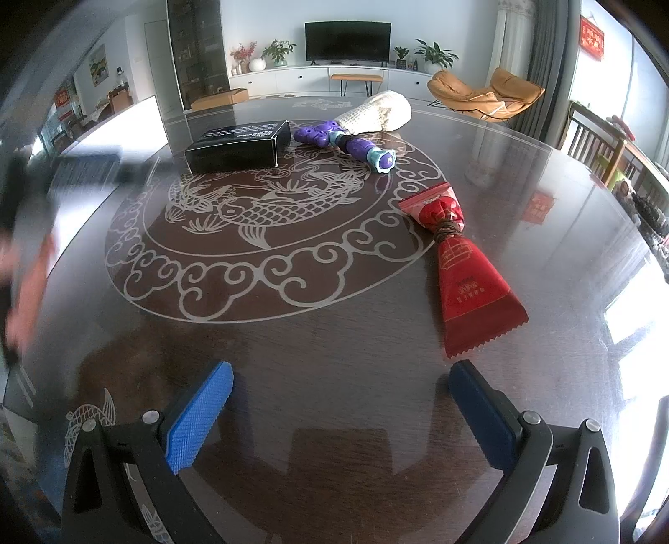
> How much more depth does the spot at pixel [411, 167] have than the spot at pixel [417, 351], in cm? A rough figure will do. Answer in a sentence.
How much farther the spot at pixel [411, 167] is than the spot at pixel [417, 351] from the camera: 12 centimetres.
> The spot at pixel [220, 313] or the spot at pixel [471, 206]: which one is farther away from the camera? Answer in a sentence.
Of the spot at pixel [220, 313] and the spot at pixel [471, 206], the one sitting further away is the spot at pixel [471, 206].
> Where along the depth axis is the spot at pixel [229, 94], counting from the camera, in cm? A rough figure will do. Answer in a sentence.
From the lens, the spot at pixel [229, 94] is about 207 centimetres away.
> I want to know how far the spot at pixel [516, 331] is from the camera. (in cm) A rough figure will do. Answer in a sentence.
The spot at pixel [516, 331] has a depth from the camera of 12 centimetres.
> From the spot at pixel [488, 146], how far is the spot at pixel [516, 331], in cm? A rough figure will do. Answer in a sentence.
The real-world distance between the spot at pixel [488, 146] and the spot at pixel [516, 331] is approximately 33 centimetres.
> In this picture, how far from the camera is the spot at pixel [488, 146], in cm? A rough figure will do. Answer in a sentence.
The distance from the camera to the spot at pixel [488, 146] is 31 centimetres.
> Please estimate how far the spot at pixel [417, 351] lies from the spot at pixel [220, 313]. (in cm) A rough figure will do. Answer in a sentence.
The spot at pixel [417, 351] and the spot at pixel [220, 313] sit about 11 centimetres from each other.
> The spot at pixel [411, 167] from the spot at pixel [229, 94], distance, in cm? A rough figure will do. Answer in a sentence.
From the spot at pixel [411, 167] to the spot at pixel [229, 94] it is 299 centimetres.
